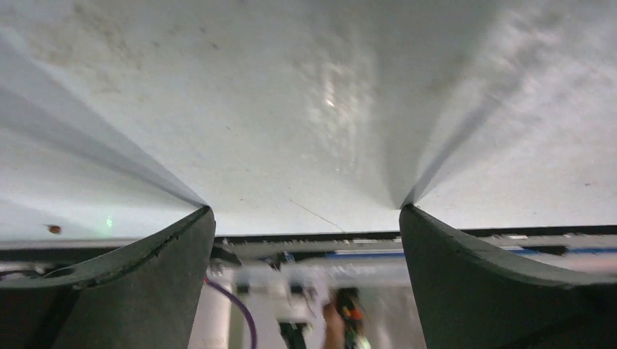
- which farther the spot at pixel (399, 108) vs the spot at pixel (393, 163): the spot at pixel (393, 163)
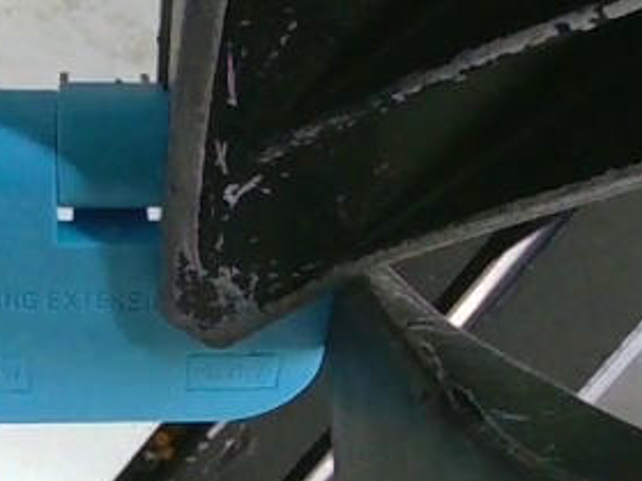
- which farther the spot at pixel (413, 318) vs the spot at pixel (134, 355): the spot at pixel (134, 355)
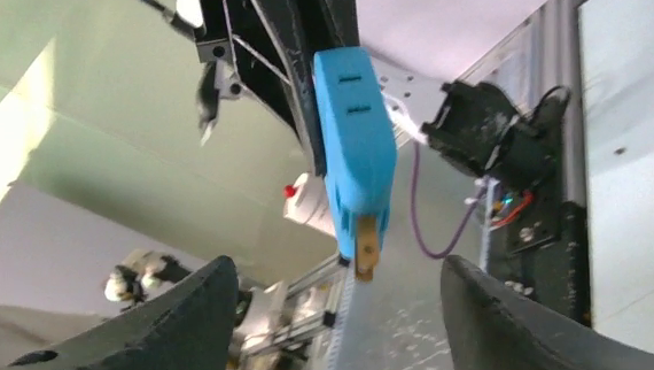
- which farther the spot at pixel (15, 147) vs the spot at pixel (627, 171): the spot at pixel (15, 147)
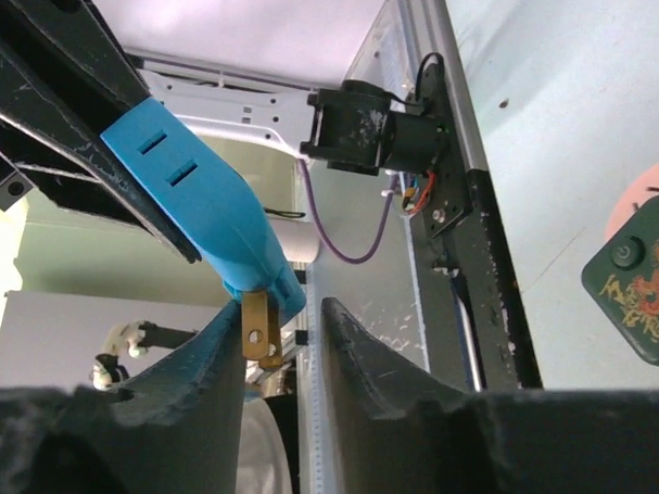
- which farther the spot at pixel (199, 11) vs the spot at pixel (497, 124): the spot at pixel (199, 11)
